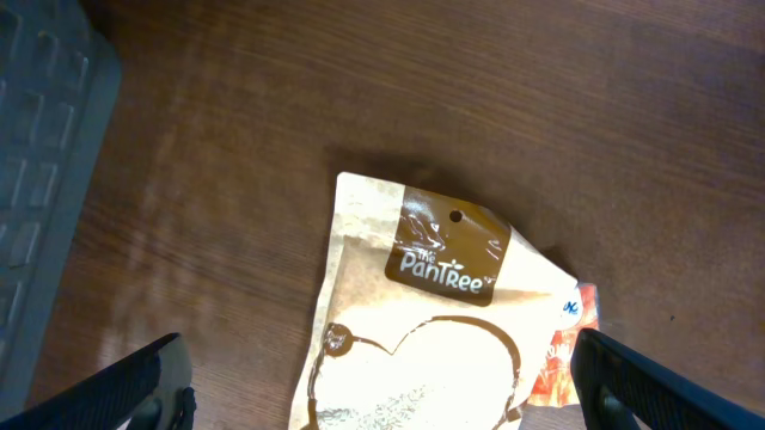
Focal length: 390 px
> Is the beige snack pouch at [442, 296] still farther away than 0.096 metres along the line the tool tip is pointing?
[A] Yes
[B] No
[A] Yes
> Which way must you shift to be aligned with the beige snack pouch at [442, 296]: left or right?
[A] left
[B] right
[B] right
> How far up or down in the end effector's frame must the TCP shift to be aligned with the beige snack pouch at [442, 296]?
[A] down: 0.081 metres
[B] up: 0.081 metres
[A] down: 0.081 metres
